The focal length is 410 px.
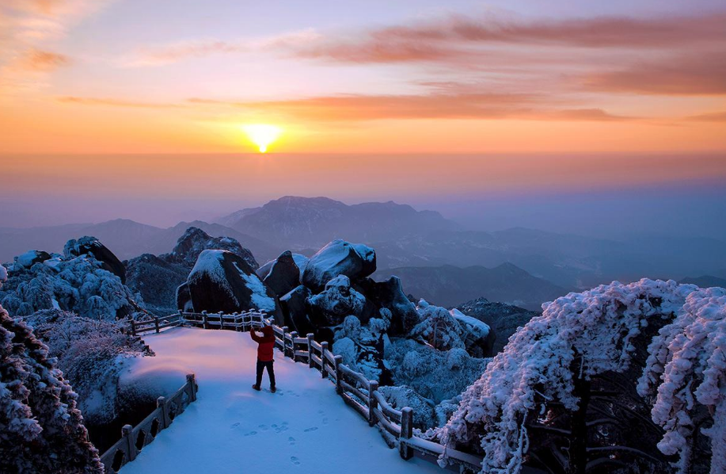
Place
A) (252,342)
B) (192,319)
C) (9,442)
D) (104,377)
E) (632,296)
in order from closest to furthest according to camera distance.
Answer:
(9,442)
(632,296)
(104,377)
(252,342)
(192,319)

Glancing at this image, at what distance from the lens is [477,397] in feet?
21.6

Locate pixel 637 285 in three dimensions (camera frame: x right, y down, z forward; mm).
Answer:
(3556, 630, 5332)

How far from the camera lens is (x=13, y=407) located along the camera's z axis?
4.07m

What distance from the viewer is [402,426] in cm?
823

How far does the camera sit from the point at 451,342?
27750mm

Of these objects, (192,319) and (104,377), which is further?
(192,319)

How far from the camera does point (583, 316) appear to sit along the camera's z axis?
539 centimetres

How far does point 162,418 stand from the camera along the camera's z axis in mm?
9188

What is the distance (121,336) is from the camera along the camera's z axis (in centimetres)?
1359

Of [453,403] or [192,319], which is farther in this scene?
[192,319]

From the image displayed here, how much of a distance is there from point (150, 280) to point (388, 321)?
3933cm

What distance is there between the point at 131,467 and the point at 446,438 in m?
5.92

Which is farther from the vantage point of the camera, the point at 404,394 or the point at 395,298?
the point at 395,298

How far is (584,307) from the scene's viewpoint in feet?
18.1

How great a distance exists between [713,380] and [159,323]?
2340 centimetres

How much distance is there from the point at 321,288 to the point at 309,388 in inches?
599

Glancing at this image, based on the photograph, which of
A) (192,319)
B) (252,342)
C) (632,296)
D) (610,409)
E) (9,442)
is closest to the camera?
(9,442)

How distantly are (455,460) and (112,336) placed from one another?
11.6 m

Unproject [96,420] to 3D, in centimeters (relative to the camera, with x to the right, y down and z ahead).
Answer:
(-657, 452, 1015)

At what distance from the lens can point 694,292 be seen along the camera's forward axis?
4949 millimetres

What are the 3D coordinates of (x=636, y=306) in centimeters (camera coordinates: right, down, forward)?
(339, 86, 512)

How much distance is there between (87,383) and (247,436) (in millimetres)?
4949
